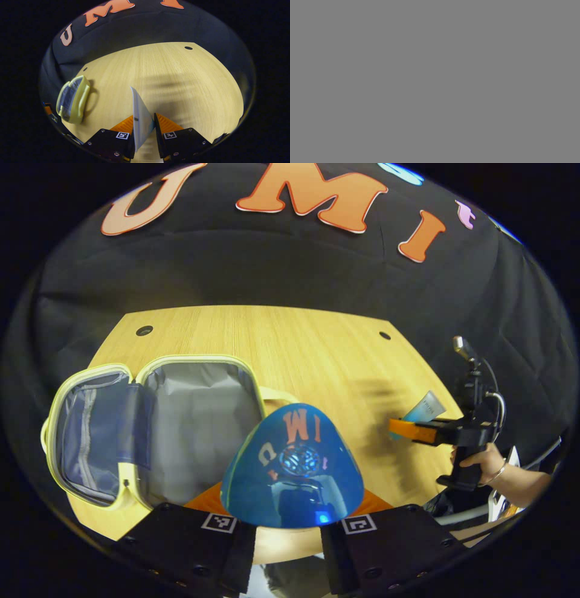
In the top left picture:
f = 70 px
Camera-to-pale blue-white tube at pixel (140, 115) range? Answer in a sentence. It's roughly 0.088 m from the lens.
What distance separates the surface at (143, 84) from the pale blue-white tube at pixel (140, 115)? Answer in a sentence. The distance is about 0.166 m.
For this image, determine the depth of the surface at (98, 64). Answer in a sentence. The depth is 0.454 m.
